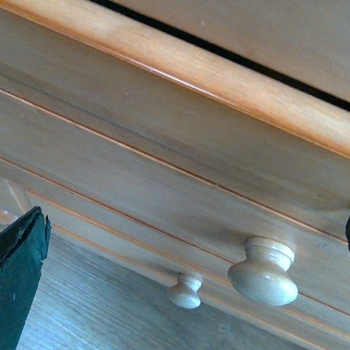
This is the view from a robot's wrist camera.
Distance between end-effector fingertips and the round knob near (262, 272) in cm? Looks like 4.1 cm.
